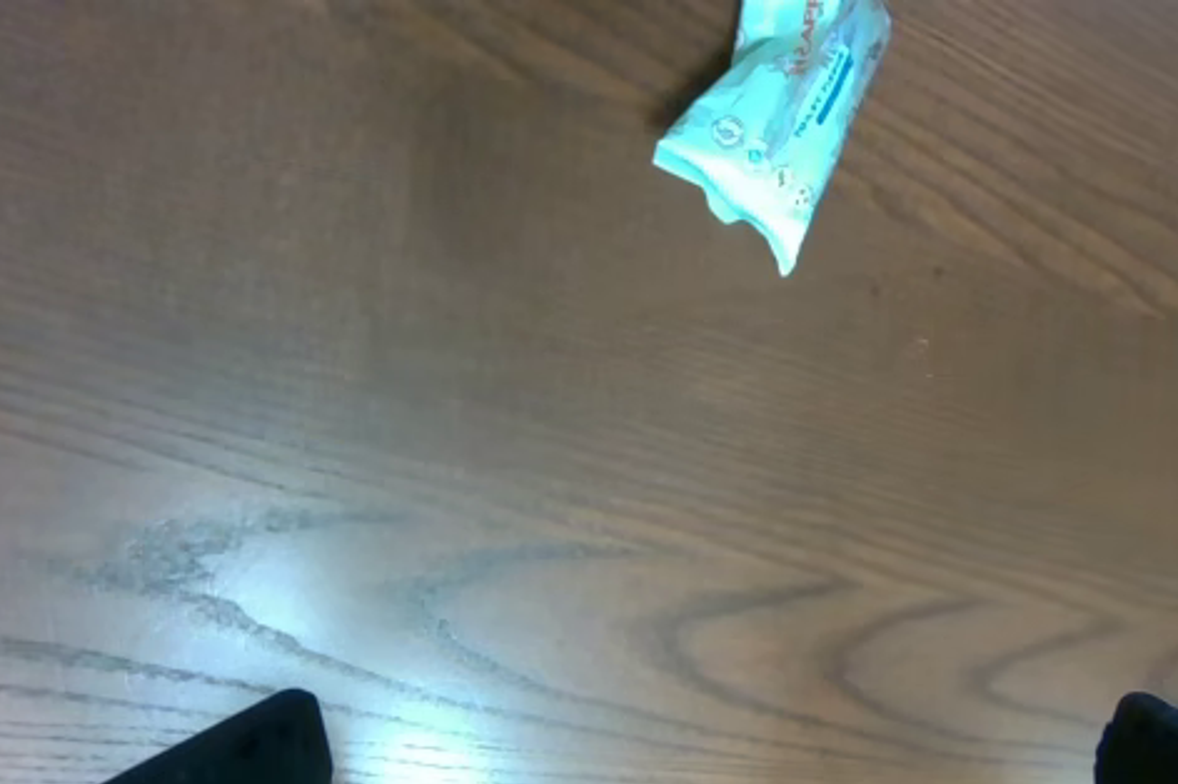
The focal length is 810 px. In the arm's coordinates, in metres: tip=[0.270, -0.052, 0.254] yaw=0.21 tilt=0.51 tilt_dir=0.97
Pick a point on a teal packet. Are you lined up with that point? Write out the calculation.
Teal packet: at (749, 146)
Going straight down, the gripper lands at: (465, 463)
Error right in the picture ≈ 0.111 m
Error up in the picture ≈ 0.133 m
Picture right, in the arm's axes = (cos(yaw), sin(yaw)) = (cos(0.21), sin(0.21)) = (0.978, 0.208)
Picture up, in the arm's axes = (-sin(yaw), cos(yaw)) = (-0.208, 0.978)
Move = error right × picture right + error up × picture up = 0.111 × (0.978, 0.208) + 0.133 × (-0.208, 0.978) = (0.081, 0.153) m
Goal = tip + move = (0.270, -0.052) + (0.081, 0.153) = (0.351, 0.101) m
Distance to move = √(0.081² + 0.153²) = 0.173 m
Lined up (within 0.02 m)? 0.173 ≥ 0.02, so no
